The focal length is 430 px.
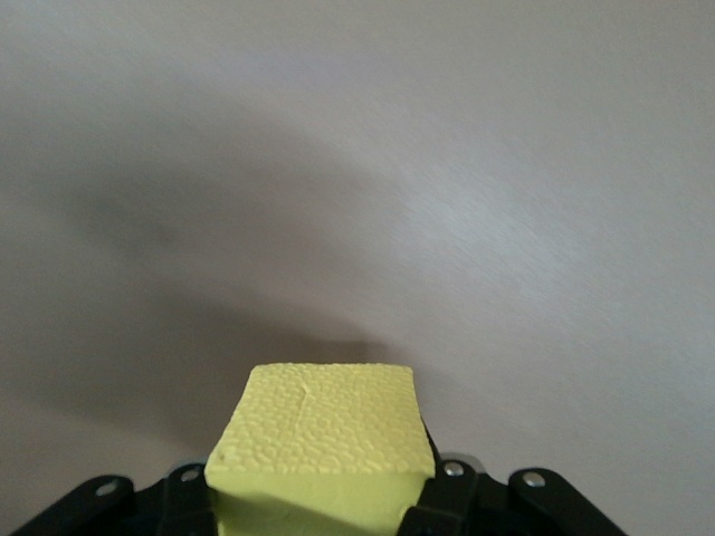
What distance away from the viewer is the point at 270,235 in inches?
6.80

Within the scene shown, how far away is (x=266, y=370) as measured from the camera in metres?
0.157

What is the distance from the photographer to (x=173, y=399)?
18.3cm

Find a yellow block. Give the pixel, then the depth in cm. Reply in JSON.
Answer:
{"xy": [317, 451], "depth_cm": 11.5}

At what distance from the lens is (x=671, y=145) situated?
0.573 feet

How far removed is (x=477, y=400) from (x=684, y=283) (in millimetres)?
103

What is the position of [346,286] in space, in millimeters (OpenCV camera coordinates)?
(-5, 7, 178)

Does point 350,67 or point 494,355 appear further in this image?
point 494,355

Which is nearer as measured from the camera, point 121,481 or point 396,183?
point 121,481

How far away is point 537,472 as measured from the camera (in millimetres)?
107

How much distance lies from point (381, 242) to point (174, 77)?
100 mm

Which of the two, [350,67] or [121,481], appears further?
[350,67]

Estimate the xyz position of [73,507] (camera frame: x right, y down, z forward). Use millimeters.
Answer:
(-66, 55, 98)

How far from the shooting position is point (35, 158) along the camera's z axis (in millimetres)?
163

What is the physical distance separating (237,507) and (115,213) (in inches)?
4.75

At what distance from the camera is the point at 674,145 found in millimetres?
175

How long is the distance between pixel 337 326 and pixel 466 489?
89 mm

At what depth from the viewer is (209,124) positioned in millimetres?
164
